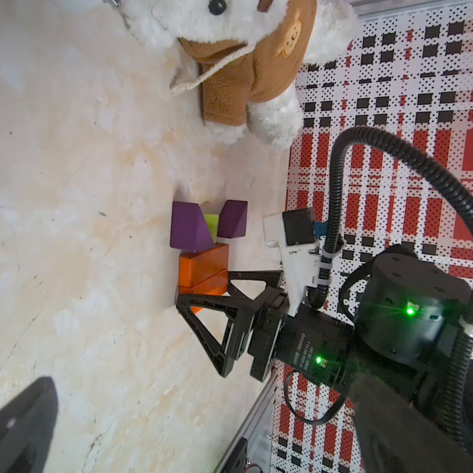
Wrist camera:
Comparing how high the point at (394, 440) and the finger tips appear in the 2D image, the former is lower.
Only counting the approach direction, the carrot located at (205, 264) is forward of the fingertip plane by 21 cm.
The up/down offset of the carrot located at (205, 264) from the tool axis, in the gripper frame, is 10 cm down.
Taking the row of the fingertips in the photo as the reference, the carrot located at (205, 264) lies above it.
